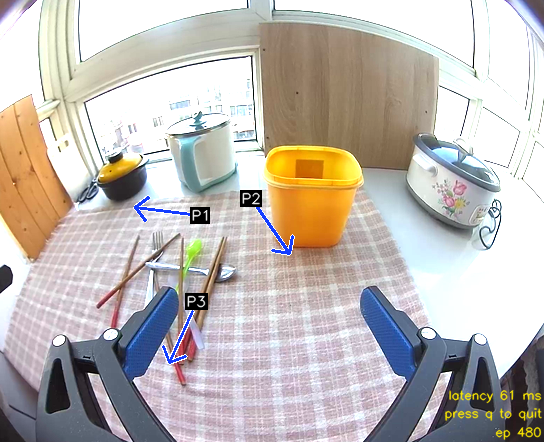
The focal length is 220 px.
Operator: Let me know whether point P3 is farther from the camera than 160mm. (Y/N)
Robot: Y.
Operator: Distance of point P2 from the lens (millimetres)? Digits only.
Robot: 362
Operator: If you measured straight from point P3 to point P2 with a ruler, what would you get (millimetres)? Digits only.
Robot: 256
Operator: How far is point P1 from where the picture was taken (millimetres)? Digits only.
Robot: 475
